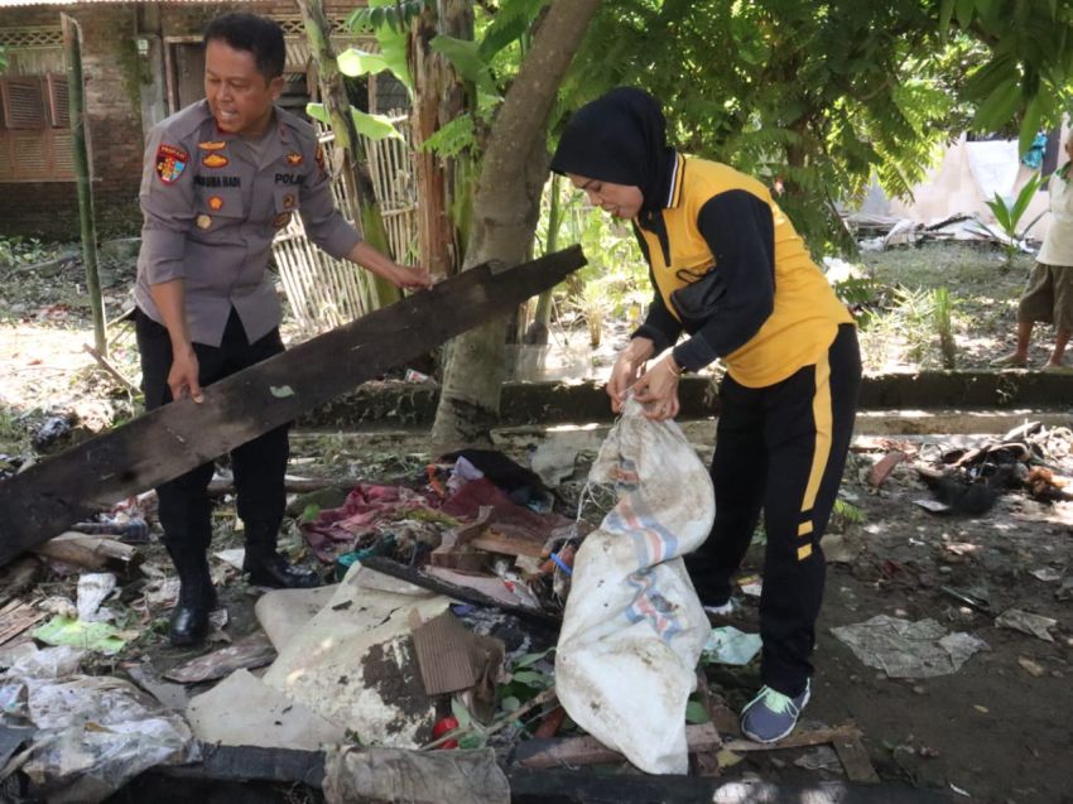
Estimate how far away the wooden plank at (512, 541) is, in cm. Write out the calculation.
Edge pixels: (471, 540), (543, 549)
Physical span ≈ 27.9 cm
Span in pixels = sqrt((543 - 471)^2 + (549 - 540)^2) = 73 px
Focal length ≈ 970 px
Depth = focal length * physical span / span in pixels = 970 * 27.9 / 73 = 370.7 cm
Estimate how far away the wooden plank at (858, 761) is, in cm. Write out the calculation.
Edge pixels: (844, 735), (865, 782)
Physical span ≈ 14.5 cm
Span in pixels = sqrt((865 - 844)^2 + (782 - 735)^2) = 51 px
Depth = focal length * physical span / span in pixels = 970 * 14.5 / 51 = 275.8 cm
